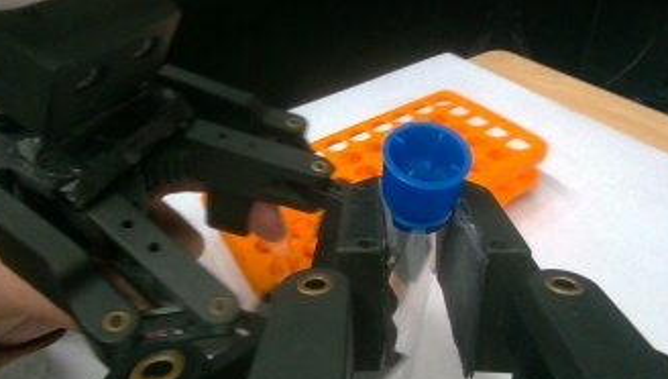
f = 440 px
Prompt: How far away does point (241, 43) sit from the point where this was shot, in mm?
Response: Depth: 1077 millimetres.

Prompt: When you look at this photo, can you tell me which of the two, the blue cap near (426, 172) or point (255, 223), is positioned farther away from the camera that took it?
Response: Point (255, 223) sits farther back.

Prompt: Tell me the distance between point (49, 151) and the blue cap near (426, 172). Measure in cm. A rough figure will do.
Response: That's roughly 11 centimetres.

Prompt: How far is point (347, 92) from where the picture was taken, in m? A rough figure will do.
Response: I'd estimate 0.53 metres.

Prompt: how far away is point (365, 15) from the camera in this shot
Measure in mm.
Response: About 1266 millimetres.

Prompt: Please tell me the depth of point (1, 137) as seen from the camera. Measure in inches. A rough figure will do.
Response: Point (1, 137) sits about 5 inches away.

